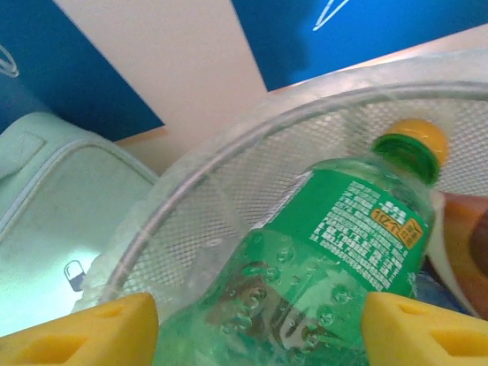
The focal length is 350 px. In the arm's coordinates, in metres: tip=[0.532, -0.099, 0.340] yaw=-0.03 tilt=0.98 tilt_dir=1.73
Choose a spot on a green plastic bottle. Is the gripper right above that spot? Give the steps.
Green plastic bottle: at (272, 328)
Spot straight below the gripper: (275, 319)
Error right in the picture ≈ -0.001 m
Error up in the picture ≈ -0.002 m
Picture right, in the arm's axes = (cos(yaw), sin(yaw)) = (cos(-0.03), sin(-0.03)) = (1.000, -0.030)
Picture up, in the arm's axes = (-sin(yaw), cos(yaw)) = (0.030, 1.000)
Move = error right × picture right + error up × picture up = -0.001 × (1.000, -0.030) + (-0.002) × (0.030, 1.000) = (-0.001, -0.002) m
Target = tip + move = (0.532, -0.099) + (-0.001, -0.002) = (0.531, -0.101) m
Length of the move = √((-0.001)² + (-0.002)²) = 0.002 m
Lined up (within 0.02 m)? 0.002 < 0.02, so yes
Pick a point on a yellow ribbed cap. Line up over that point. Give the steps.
Yellow ribbed cap: at (419, 129)
Spot straight below the gripper: (275, 319)
Error right in the picture ≈ 0.061 m
Error up in the picture ≈ 0.077 m
Picture right, in the arm's axes = (cos(yaw), sin(yaw)) = (cos(-0.03), sin(-0.03)) = (1.000, -0.030)
Picture up, in the arm's axes = (-sin(yaw), cos(yaw)) = (0.030, 1.000)
Move = error right × picture right + error up × picture up = 0.061 × (1.000, -0.030) + 0.077 × (0.030, 1.000) = (0.063, 0.075) m
Target = tip + move = (0.532, -0.099) + (0.063, 0.075) = (0.595, -0.024) m
Length of the move = √(0.063² + 0.075²) = 0.098 m
Already lined up (within 0.02 m)? 0.098 ≥ 0.02, so no
